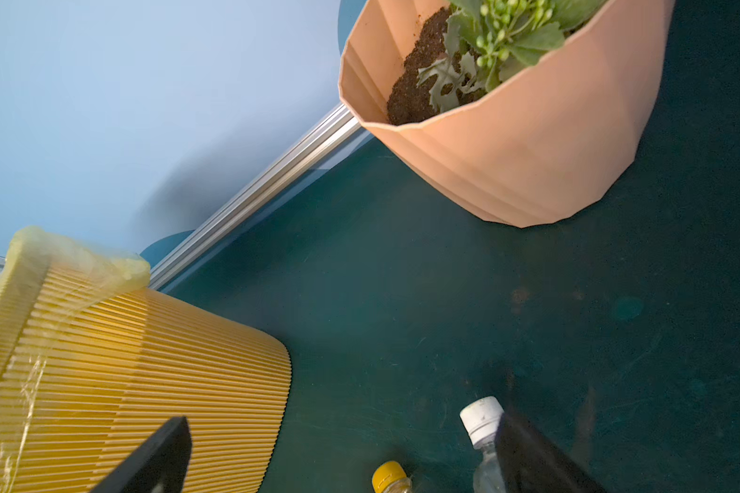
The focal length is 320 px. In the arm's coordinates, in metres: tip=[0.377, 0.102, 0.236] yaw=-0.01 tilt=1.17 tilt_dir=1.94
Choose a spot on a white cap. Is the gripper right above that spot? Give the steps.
White cap: at (480, 415)
Spot straight below the gripper: (526, 447)
Offset right in the picture ≈ -0.014 m
Offset up in the picture ≈ 0.018 m
Picture right, in the arm's axes = (cos(yaw), sin(yaw)) = (cos(-0.01), sin(-0.01)) = (1.000, -0.010)
Picture up, in the arm's axes = (-sin(yaw), cos(yaw)) = (0.010, 1.000)
Move = offset right × picture right + offset up × picture up = -0.014 × (1.000, -0.010) + 0.018 × (0.010, 1.000) = (-0.014, 0.018) m
New position = tip + move = (0.377, 0.102) + (-0.014, 0.018) = (0.363, 0.120) m
Length of the move = √((-0.014)² + 0.018²) = 0.023 m
Lined up (within 0.02 m)? 0.023 ≥ 0.02, so no
